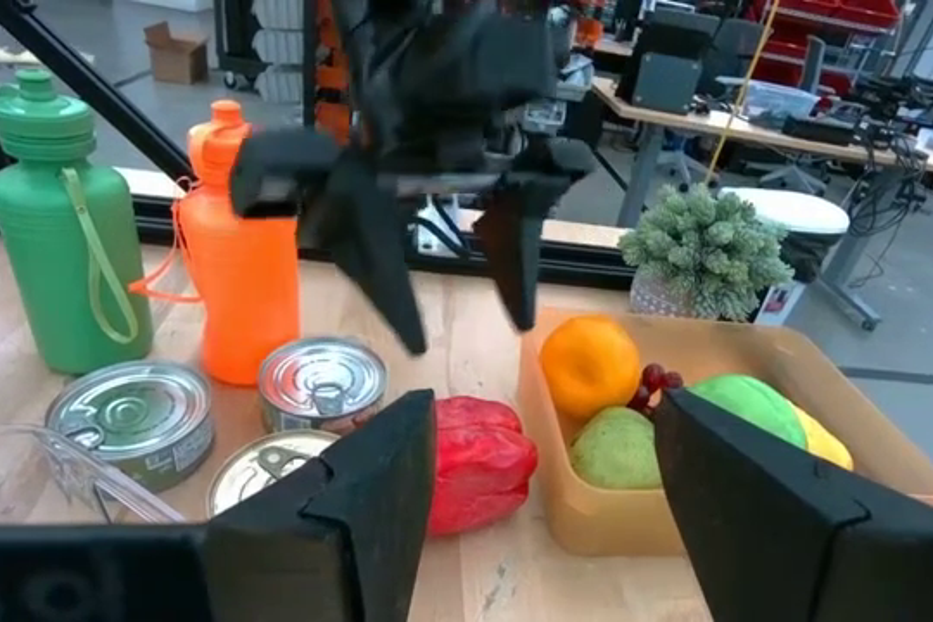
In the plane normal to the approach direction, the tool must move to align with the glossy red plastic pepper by 2.0 cm left and 12.7 cm down.
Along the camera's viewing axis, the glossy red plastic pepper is 31.0 cm out.
